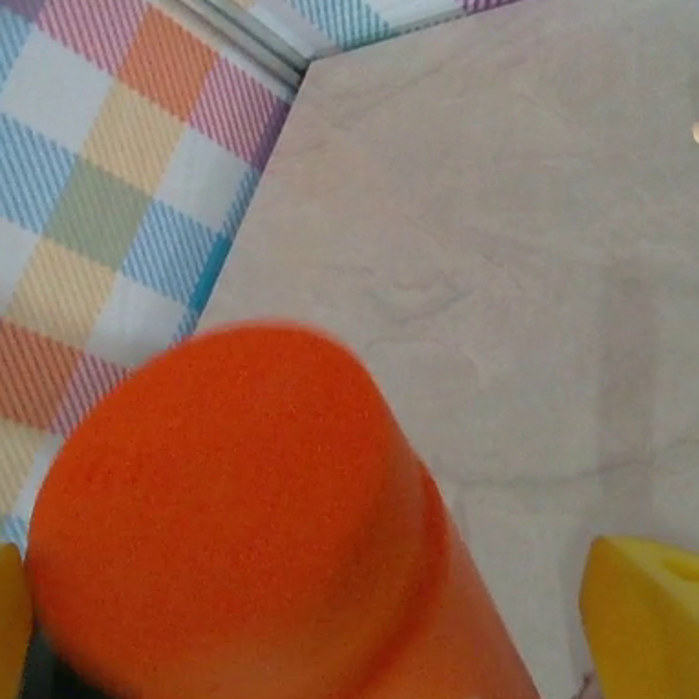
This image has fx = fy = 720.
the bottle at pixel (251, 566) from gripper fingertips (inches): 0.7
